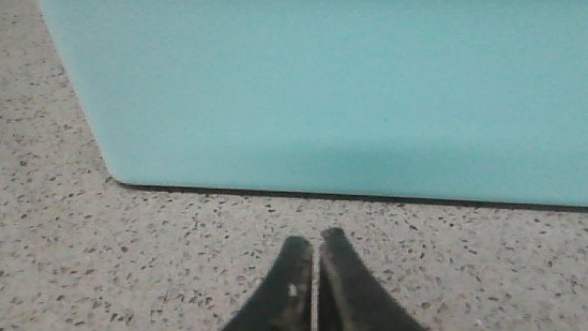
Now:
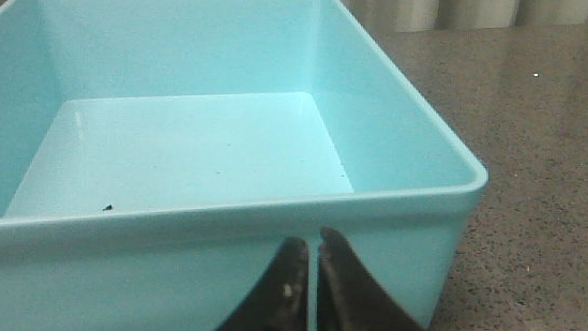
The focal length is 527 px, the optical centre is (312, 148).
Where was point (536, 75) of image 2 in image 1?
out of view
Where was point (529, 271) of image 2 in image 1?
out of view
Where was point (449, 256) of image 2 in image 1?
out of view
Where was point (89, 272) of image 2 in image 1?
[317, 7]
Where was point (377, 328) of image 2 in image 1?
on the gripper
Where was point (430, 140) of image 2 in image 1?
out of view
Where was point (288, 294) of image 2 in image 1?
on the gripper
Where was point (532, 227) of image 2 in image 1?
out of view
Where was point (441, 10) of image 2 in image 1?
out of view
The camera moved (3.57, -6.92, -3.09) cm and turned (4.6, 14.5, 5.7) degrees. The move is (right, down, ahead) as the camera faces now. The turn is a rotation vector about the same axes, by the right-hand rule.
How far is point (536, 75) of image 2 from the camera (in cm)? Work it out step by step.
In image 1: out of view, so can't triangulate
Estimated depth ≈ 58.8 cm
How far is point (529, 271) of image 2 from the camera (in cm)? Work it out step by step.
In image 1: out of view, so can't triangulate
Estimated depth ≈ 31.1 cm
